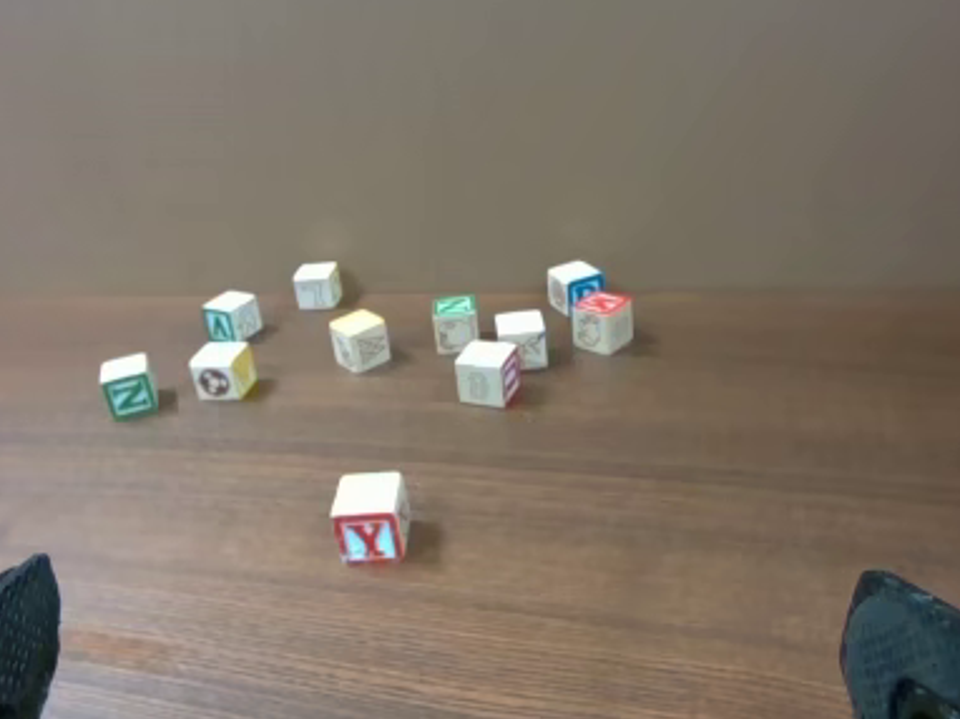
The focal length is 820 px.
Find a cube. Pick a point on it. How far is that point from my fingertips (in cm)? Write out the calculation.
Where the fingertips would meet: at (450, 610), depth ≈ 9.5 cm
Cube: at (373, 501), depth ≈ 38.2 cm
Forward = object depth - fingertip depth = 38.2 - 9.5 = 28.7 cm
Right of the fingertips ≈ -3.7 cm
Down from the fingertips ≈ 5.5 cm
Distance = sqrt(forward^2 + right^2 + down^2) = sqrt(28.7^2 + (-3.7)^2 + 5.5^2) = 29.5 cm
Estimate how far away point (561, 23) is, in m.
0.559
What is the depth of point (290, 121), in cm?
64.3
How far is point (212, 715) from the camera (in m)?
0.318
